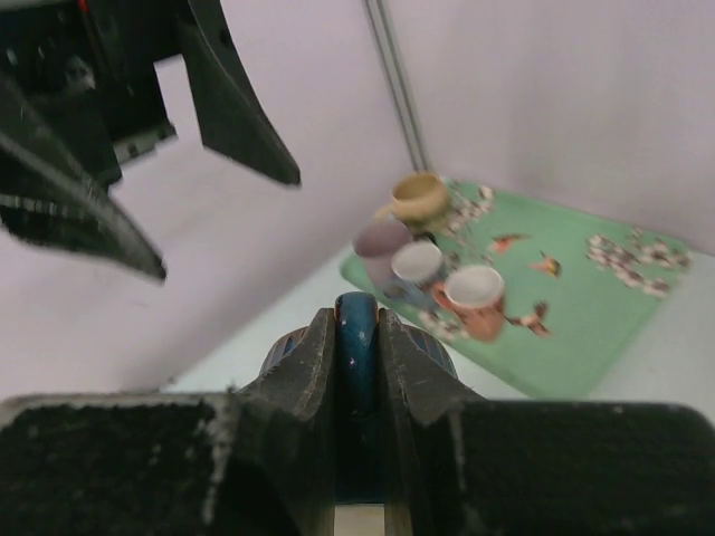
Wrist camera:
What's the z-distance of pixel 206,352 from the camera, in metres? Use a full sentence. Seen from the camera, pixel 206,352 lies at a depth of 0.822m.
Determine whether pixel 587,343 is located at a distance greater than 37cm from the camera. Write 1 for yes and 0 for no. 1
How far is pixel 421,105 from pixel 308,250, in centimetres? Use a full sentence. Pixel 421,105 and pixel 308,250 sit about 35.6cm from each other.
